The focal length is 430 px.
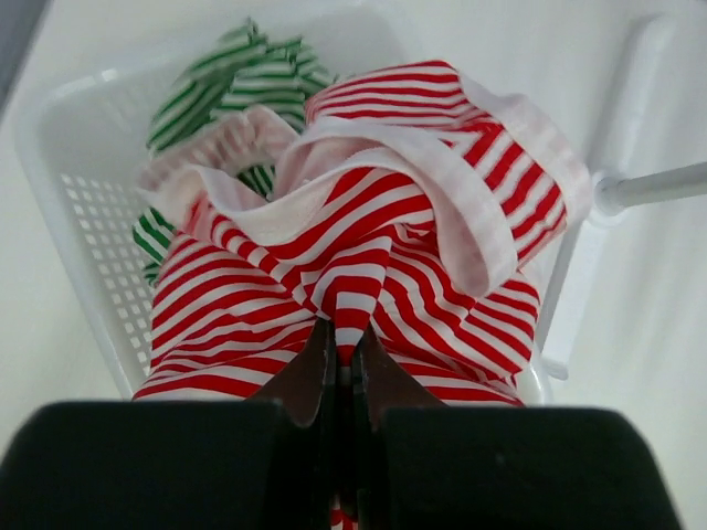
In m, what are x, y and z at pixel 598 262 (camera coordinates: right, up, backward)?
(0.234, 0.007, -0.411)

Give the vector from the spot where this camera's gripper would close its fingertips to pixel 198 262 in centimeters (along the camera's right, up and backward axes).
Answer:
(-5.8, 2.2, -1.6)

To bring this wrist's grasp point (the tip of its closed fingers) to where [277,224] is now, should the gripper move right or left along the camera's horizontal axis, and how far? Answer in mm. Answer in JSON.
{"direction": "left", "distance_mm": 23}

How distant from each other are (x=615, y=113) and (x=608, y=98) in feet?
0.056

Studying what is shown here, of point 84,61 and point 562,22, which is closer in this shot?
point 84,61

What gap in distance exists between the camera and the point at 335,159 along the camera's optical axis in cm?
14.2

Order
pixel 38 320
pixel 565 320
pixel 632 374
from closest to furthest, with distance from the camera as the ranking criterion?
1. pixel 38 320
2. pixel 565 320
3. pixel 632 374

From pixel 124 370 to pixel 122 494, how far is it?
264 mm

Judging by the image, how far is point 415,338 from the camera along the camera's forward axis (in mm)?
139

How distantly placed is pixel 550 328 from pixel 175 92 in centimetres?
36.0

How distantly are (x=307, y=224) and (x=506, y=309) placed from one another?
0.077 metres

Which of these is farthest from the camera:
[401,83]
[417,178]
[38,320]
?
[38,320]

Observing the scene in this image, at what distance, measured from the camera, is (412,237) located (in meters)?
0.140

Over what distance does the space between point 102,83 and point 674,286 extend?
524mm

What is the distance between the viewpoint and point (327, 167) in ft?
0.470

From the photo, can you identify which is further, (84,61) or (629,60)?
(629,60)

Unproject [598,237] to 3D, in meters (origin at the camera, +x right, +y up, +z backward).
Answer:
(0.227, 0.029, -0.400)

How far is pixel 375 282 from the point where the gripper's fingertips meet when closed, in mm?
30

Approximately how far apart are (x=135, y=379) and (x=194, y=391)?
0.519 ft

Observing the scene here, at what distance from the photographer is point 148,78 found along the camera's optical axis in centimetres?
27.0

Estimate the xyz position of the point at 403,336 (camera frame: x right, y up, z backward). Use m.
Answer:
(0.015, -0.021, -0.137)

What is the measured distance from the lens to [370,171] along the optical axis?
0.135m

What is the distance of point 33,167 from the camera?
24.8 cm

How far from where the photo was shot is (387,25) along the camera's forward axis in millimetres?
288

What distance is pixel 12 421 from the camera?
32 millimetres

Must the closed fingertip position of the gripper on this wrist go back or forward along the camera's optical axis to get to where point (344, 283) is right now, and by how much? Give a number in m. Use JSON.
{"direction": "back", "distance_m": 0.023}

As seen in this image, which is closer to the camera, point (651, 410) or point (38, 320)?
point (38, 320)
